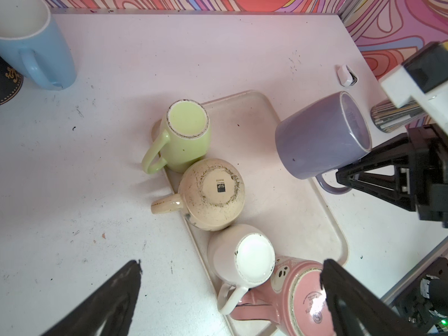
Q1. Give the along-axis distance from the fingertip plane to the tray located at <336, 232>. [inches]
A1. For the fingertips to be even with the tray located at <336, 232>, the arm must advance 8.7 inches.

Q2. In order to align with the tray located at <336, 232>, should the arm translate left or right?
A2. From the hand's current position, the tray located at <336, 232> is to the right.

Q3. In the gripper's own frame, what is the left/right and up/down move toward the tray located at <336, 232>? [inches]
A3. The sideways and vertical offset from the gripper's axis to the tray located at <336, 232> is 8.6 inches to the right and 7.9 inches down.

